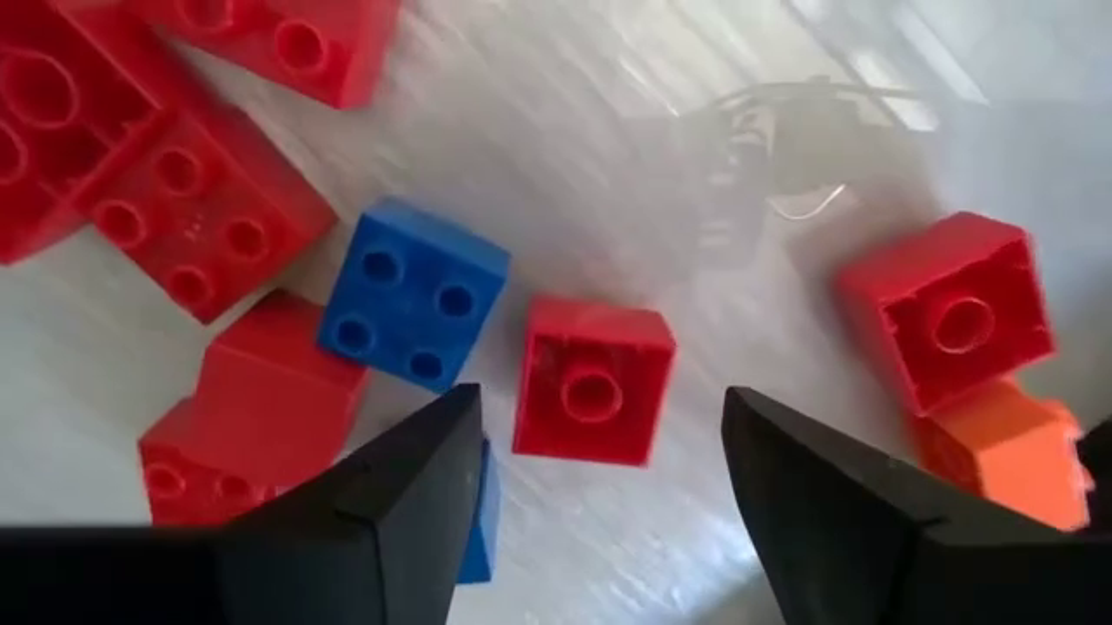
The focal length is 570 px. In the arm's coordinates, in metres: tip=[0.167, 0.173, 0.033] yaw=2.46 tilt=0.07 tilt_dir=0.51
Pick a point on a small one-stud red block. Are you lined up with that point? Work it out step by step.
Small one-stud red block: pixel (591, 382)
Going straight down, the gripper lands at: (602, 372)
Gap right in the picture ≈ -0.002 m
Gap up in the picture ≈ -0.004 m
Picture right, in the arm's axes = (cos(yaw), sin(yaw)) = (cos(2.46), sin(2.46)) = (-0.777, 0.630)
Picture up, in the arm's axes = (-sin(yaw), cos(yaw)) = (-0.630, -0.777)
Move = gap right × picture right + gap up × picture up = -0.002 × (-0.777, 0.630) + (-0.004) × (-0.630, -0.777) = (0.004, 0.002) m
New position = tip + move = (0.167, 0.173) + (0.004, 0.002) = (0.171, 0.175) m
Distance to move = √(0.004² + 0.002²) = 0.004 m
Lined up (within 0.02 m)? 0.004 < 0.02, so yes
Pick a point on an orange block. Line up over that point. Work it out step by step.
Orange block: pixel (1019, 455)
Going straight down, the gripper lands at: (602, 372)
Gap right in the picture ≈ 0.095 m
Gap up in the picture ≈ -0.020 m
Picture right, in the arm's axes = (cos(yaw), sin(yaw)) = (cos(2.46), sin(2.46)) = (-0.777, 0.630)
Picture up, in the arm's axes = (-sin(yaw), cos(yaw)) = (-0.630, -0.777)
Move = gap right × picture right + gap up × picture up = 0.095 × (-0.777, 0.630) + (-0.020) × (-0.630, -0.777) = (-0.061, 0.075) m
New position = tip + move = (0.167, 0.173) + (-0.061, 0.075) = (0.106, 0.248) m
Distance to move = √((-0.061)² + 0.075²) = 0.097 m
Lined up before moving (within 0.02 m)? 0.097 ≥ 0.02, so no
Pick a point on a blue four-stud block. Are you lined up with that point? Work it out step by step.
Blue four-stud block: pixel (414, 297)
Going straight down, the gripper lands at: (602, 372)
Gap right in the picture ≈ -0.040 m
Gap up in the picture ≈ 0.016 m
Picture right, in the arm's axes = (cos(yaw), sin(yaw)) = (cos(2.46), sin(2.46)) = (-0.777, 0.630)
Picture up, in the arm's axes = (-sin(yaw), cos(yaw)) = (-0.630, -0.777)
Move = gap right × picture right + gap up × picture up = -0.040 × (-0.777, 0.630) + 0.016 × (-0.630, -0.777) = (0.021, -0.038) m
New position = tip + move = (0.167, 0.173) + (0.021, -0.038) = (0.188, 0.135) m
Distance to move = √(0.021² + (-0.038)²) = 0.043 m
Lined up (within 0.02 m)? 0.043 ≥ 0.02, so no
